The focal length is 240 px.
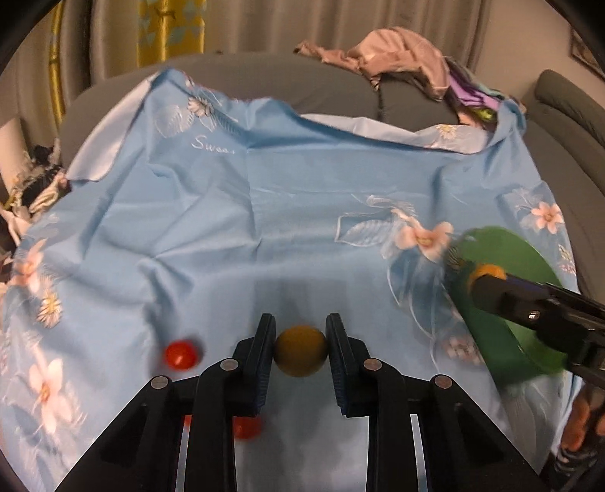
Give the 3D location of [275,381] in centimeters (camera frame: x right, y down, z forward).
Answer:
(-2.2, 10.9, 16.9)

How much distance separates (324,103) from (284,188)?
10.00 inches

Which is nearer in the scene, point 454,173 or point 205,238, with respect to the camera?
point 205,238

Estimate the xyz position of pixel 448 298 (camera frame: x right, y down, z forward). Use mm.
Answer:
(147, 51, 202)

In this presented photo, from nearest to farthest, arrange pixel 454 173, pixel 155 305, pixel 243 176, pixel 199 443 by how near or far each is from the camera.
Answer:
pixel 199 443, pixel 155 305, pixel 243 176, pixel 454 173

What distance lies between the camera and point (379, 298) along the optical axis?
0.236m

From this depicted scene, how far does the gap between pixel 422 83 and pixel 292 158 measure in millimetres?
416

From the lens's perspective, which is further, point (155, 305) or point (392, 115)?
point (392, 115)

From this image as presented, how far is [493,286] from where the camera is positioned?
8.7 centimetres

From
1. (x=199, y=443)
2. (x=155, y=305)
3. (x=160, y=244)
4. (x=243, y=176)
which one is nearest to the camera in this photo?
(x=199, y=443)

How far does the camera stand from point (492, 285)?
0.088 meters

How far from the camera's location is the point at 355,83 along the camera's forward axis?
1.454 ft

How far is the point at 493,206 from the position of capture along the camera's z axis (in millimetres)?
447

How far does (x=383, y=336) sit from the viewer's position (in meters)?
0.205

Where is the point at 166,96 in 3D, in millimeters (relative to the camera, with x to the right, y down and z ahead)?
(-253, -285, 325)

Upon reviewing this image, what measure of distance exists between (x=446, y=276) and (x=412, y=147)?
0.401 metres

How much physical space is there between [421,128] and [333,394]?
1.945ft

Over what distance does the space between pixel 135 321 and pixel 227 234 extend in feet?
0.401

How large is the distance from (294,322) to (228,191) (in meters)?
0.179

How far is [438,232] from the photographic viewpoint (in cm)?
27.2

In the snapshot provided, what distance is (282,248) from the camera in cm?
23.9

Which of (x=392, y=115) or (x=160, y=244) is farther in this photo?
(x=392, y=115)

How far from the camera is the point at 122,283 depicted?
17.6 cm
